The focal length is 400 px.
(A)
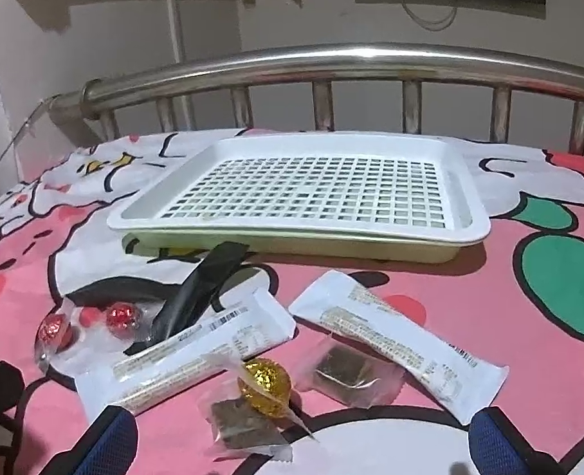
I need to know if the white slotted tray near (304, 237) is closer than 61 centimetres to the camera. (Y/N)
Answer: Y
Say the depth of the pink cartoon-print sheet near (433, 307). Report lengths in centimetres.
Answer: 24.0
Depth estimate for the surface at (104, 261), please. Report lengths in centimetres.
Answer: 33.2
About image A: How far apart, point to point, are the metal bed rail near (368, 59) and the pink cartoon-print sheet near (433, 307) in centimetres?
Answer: 43.3
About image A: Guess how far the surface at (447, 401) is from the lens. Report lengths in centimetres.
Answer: 16.7
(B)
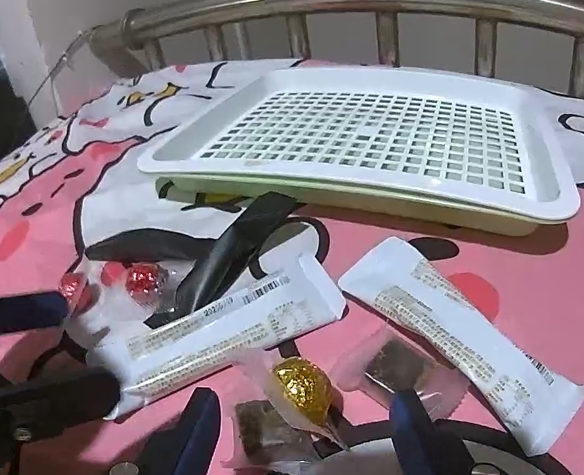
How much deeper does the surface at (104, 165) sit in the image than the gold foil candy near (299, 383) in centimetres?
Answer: 24.7
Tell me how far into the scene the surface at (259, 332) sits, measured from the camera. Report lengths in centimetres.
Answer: 18.3
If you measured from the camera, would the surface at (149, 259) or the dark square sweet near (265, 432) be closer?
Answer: dark square sweet near (265, 432)
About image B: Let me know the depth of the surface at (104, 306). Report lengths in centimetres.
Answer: 22.4
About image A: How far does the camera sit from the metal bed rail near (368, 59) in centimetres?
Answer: 54.1
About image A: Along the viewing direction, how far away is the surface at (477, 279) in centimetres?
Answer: 26.0
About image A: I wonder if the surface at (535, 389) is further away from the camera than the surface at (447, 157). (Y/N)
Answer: N
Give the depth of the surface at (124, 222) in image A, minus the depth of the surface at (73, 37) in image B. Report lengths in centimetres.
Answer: -28.8
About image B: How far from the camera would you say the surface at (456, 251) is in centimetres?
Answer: 22.0
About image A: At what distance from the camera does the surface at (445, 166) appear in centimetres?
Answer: 40.9
